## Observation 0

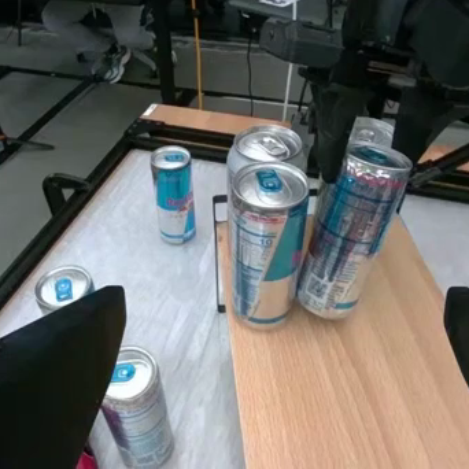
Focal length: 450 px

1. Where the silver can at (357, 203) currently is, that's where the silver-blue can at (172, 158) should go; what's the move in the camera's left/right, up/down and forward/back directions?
Right 16.7 centimeters, down 7.3 centimeters, back 28.0 centimeters.
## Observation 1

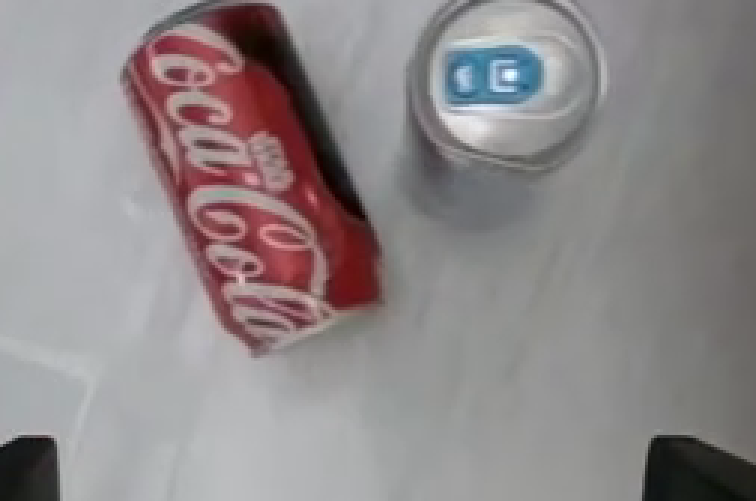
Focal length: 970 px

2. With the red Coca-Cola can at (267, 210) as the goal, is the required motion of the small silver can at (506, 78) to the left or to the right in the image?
Left.
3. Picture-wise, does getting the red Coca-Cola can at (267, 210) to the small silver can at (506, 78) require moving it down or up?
Up.
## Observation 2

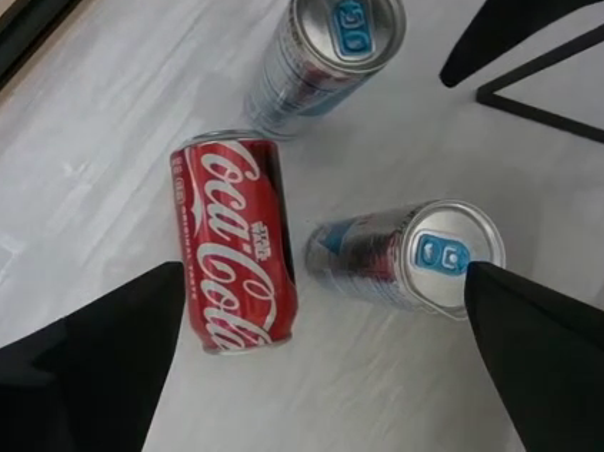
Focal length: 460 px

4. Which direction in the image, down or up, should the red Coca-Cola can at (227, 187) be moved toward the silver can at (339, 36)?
Up.
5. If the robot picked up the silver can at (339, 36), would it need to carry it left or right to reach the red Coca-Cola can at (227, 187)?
Left.
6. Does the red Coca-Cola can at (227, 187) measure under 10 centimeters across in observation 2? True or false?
True.
